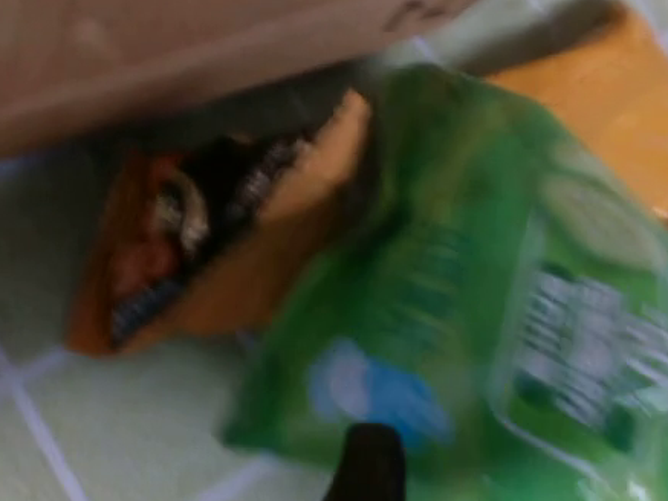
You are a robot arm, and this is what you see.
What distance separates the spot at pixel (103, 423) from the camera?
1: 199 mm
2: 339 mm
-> 1
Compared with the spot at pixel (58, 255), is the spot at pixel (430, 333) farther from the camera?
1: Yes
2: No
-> 2
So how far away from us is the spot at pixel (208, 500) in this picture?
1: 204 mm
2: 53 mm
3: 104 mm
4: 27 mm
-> 1
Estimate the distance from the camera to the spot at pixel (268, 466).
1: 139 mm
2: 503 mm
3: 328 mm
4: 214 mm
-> 4
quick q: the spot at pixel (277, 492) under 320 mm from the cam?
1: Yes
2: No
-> 1
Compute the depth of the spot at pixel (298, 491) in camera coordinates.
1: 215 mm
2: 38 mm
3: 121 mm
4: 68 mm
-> 1
